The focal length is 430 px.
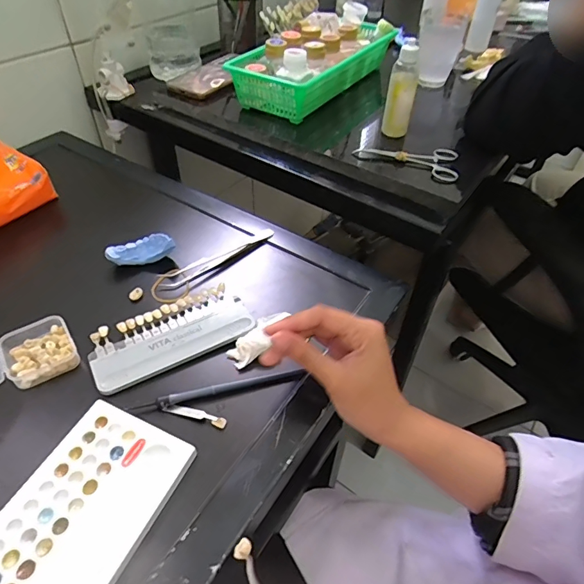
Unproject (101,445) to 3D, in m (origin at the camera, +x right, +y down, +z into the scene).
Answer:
(-0.144, 0.116, 0.324)

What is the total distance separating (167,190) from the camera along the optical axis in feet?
1.867

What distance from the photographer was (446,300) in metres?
1.330

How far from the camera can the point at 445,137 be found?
27.82 inches

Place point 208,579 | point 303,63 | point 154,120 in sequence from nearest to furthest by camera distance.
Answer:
point 208,579
point 303,63
point 154,120

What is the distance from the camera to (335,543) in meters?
0.398

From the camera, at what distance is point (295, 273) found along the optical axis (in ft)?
1.563

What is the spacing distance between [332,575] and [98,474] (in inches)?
8.81

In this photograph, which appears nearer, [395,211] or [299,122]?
[395,211]

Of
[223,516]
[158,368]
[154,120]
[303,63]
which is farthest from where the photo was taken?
[154,120]

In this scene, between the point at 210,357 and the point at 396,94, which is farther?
the point at 396,94

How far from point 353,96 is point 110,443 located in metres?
0.596

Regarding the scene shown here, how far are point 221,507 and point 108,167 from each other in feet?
1.615

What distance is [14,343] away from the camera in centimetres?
38.4

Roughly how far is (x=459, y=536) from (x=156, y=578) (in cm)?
29.1

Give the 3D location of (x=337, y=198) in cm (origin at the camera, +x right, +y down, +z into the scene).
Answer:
(5.3, -10.8, 49.6)

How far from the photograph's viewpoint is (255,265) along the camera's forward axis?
0.483 metres

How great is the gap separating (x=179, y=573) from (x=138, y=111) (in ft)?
1.883

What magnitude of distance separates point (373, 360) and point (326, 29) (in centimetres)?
53.9

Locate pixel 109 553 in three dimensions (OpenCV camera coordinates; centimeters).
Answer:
(-11.9, 17.1, 28.0)

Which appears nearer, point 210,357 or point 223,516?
point 223,516

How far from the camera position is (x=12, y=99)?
2.132ft

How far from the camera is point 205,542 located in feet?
0.946
